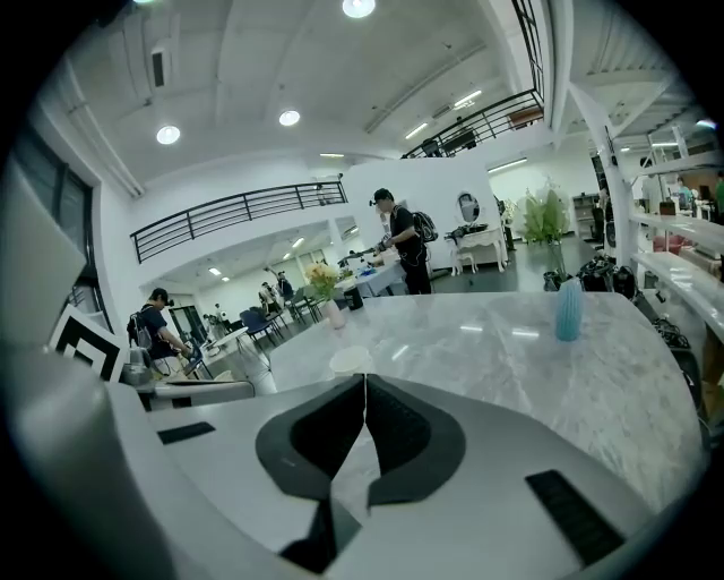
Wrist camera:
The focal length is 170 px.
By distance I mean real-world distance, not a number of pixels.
### How far is the spot at [470, 223] to the spot at [373, 165]?
around 8.3 ft

### I want to know how far the spot at [470, 223] is from the camera.
around 8.5 ft

### Camera distance of the spot at [527, 295]?
around 1.3 ft

### Determine whether the spot at [373, 165] is positioned at a distance of less than 5 ft from the camera.
no

### Does the spot at [326, 241] lie farther from the camera than the spot at [316, 286]?
yes

### Please verify whether the lens is less than 6.6 ft from the spot at [351, 162].
no

### How far do you reckon the spot at [527, 295] is from the spot at [351, 162]?
around 20.2 ft

